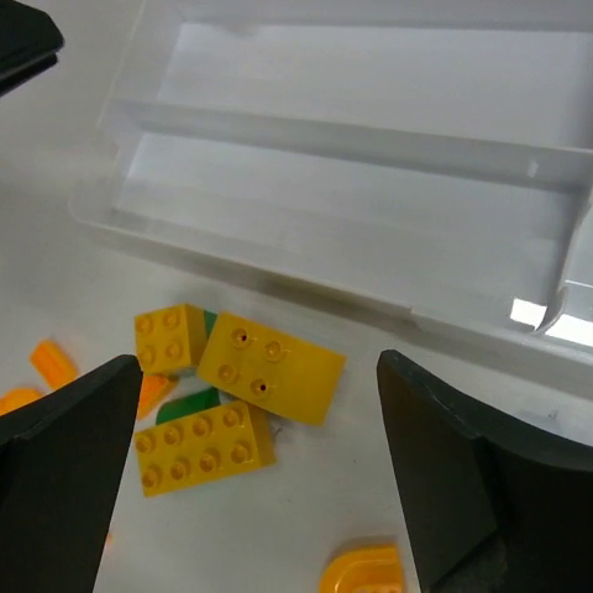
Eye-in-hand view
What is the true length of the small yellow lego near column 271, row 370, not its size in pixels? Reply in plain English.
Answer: The object referred to as the small yellow lego near column 271, row 370 is roughly 58mm long.
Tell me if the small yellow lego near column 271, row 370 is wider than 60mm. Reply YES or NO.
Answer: NO.
